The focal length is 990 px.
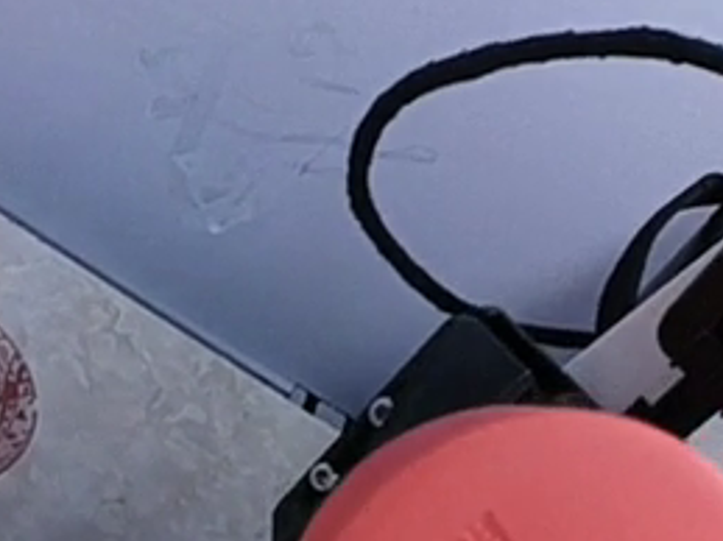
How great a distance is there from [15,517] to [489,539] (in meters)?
0.360

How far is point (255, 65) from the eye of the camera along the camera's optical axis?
1.957 ft

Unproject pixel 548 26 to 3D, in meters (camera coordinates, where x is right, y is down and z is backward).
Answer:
(0.108, -0.144, -0.560)

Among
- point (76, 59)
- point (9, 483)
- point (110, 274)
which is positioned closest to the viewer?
point (9, 483)

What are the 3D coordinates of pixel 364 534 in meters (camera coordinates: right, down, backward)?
(0.000, 0.022, -0.082)

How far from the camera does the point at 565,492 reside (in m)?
0.083

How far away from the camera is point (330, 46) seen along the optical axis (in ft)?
1.919

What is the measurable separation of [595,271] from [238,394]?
0.235 metres

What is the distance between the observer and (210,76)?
0.603 metres

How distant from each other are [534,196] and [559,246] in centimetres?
3.6

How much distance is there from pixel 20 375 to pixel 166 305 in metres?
0.281

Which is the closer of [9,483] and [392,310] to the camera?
[9,483]

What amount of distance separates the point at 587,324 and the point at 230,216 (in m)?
0.241

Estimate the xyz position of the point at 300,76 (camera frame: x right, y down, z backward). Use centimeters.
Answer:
(-3.7, -11.8, -59.5)

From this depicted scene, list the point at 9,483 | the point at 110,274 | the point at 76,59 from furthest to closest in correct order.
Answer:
the point at 110,274 → the point at 76,59 → the point at 9,483

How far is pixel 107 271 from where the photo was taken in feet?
2.187

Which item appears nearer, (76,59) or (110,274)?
(76,59)

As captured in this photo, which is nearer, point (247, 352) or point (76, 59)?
point (76, 59)

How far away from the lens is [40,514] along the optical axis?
1.326ft

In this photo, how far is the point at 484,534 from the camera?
3.22 inches

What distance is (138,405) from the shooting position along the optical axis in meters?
0.501

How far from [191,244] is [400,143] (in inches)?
6.13

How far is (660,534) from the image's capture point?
0.083 m
